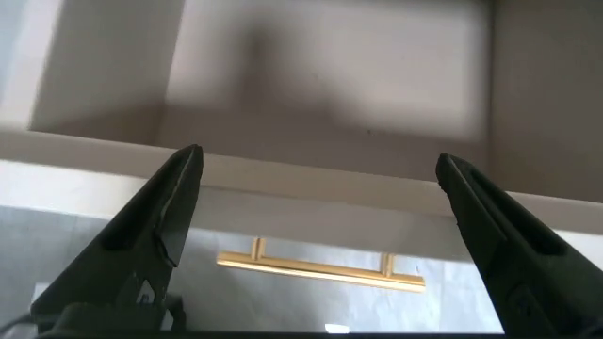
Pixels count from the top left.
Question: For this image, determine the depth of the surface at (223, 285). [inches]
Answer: The camera is 24.3 inches from the surface at (223, 285).

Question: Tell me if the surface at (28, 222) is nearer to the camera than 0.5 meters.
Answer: no

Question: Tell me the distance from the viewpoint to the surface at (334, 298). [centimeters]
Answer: The camera is 60.4 centimeters from the surface at (334, 298).

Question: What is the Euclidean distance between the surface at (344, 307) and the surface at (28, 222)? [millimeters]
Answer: About 674 millimeters.

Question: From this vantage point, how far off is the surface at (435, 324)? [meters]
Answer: Somewhere near 0.598 meters.

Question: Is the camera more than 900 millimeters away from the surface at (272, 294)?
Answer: no

